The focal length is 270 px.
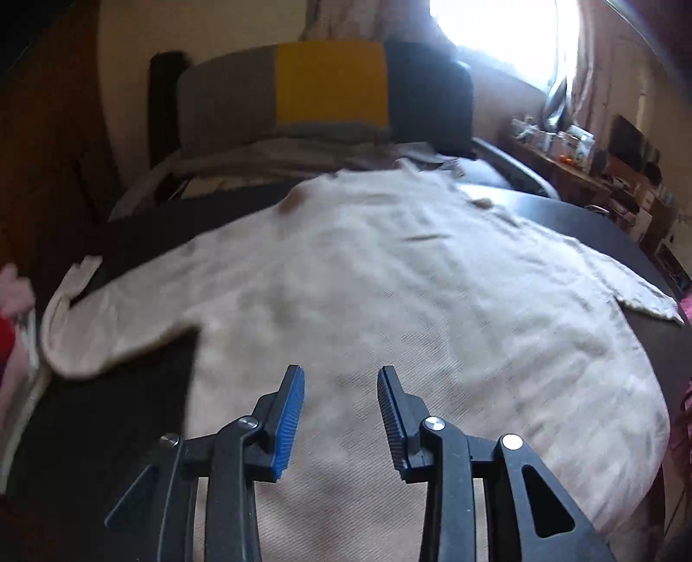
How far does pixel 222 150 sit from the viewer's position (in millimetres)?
773

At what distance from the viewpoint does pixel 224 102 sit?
68.3 centimetres

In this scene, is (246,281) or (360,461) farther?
(246,281)

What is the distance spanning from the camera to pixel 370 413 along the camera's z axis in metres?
0.16

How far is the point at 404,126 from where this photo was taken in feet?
2.49

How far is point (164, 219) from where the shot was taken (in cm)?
34.5

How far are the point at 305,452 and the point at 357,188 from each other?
0.33 metres

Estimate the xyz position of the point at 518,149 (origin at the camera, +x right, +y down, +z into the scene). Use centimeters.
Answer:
(91.0, -75.7, 96.4)

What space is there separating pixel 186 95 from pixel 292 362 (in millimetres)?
1064

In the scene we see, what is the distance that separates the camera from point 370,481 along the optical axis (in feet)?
0.41

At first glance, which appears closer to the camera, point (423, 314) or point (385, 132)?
point (423, 314)

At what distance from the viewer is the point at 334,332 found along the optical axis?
0.671ft

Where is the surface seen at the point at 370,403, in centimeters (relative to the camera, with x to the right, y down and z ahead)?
(2.0, 6.7, 16.1)

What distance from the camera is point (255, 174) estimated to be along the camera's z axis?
2.106 ft

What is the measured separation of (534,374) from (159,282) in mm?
377

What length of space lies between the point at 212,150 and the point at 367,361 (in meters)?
0.95

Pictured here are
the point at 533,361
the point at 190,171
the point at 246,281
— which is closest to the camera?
the point at 533,361

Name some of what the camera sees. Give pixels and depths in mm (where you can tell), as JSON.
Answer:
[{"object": "dark table", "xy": [143, 389], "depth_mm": 163}, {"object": "cluttered shelf", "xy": [606, 159]}, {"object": "cream short-sleeved shirt", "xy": [368, 294], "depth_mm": 231}]
